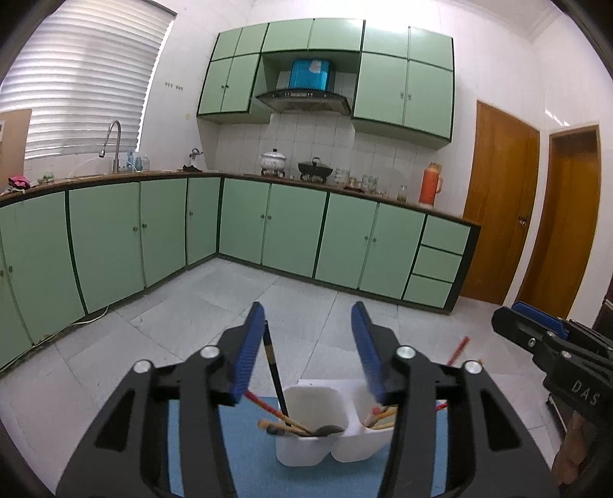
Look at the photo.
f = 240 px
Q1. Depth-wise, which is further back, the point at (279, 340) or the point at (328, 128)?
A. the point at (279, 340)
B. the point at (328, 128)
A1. B

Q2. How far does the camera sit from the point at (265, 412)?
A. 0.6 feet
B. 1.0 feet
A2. B

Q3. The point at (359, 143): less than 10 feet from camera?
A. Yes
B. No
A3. A

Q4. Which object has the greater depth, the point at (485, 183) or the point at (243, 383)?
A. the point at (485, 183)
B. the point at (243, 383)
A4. A

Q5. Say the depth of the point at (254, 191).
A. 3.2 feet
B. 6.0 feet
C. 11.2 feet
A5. B

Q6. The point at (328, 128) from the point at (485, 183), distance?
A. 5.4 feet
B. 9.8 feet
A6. A

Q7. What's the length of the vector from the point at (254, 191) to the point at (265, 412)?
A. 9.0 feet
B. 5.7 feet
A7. B

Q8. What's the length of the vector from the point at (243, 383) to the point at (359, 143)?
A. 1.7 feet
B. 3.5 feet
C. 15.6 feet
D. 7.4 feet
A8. D

